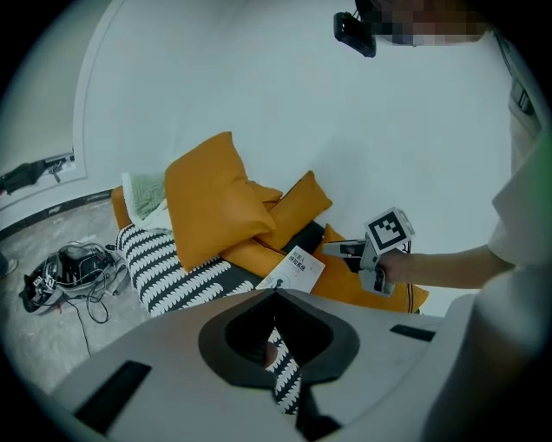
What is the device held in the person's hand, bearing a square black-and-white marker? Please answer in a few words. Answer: A handheld gripper
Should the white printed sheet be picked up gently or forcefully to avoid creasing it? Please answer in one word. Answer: Gently
what is distance of the surface at x=320, y=308 to the camera
Give it in cm. Reply in plain English. Answer: Estimated at 7.1 centimetres.
Farther one, the spot at x=297, y=267 or the surface at x=188, y=195? Reply in plain English. Answer: It would be the spot at x=297, y=267.
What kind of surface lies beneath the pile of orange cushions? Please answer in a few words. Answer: Black-and-white patterned fabric
